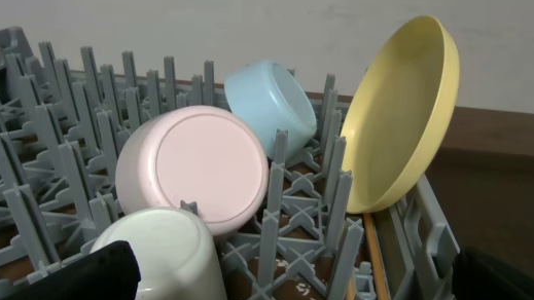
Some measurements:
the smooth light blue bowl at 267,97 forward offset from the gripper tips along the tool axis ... 0.240 m.
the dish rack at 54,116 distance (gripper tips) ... 0.319 m.
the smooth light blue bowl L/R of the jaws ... Left.
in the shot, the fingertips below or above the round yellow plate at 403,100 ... Below.
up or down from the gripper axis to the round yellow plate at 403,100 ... Down.
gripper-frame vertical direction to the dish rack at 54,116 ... Down.
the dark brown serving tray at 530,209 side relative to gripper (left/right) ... Right.
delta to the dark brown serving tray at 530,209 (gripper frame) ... 0.277 m to the right, 0.171 m down, 0.246 m forward.
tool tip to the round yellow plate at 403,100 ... 0.250 m.
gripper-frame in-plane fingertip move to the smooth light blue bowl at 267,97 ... 0.028 m to the left, 0.031 m down.
